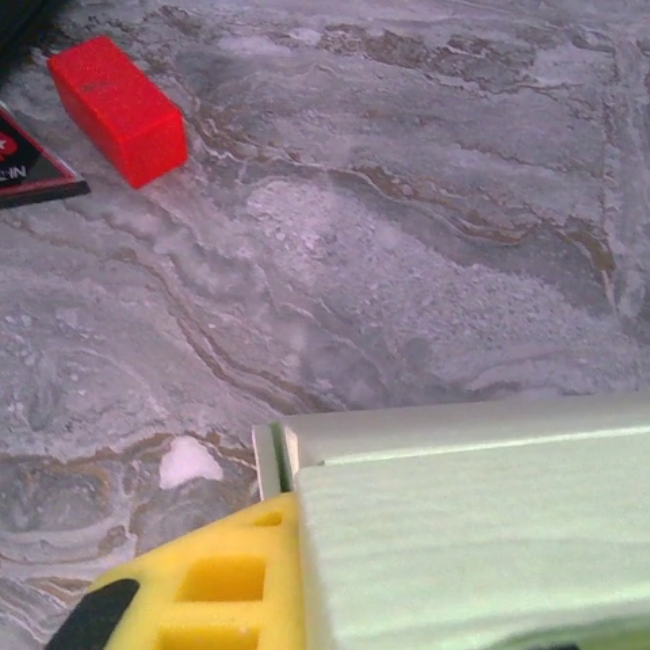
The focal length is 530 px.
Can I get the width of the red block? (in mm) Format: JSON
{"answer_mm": 37}
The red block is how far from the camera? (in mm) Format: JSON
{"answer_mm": 215}
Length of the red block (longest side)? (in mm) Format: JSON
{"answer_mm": 66}
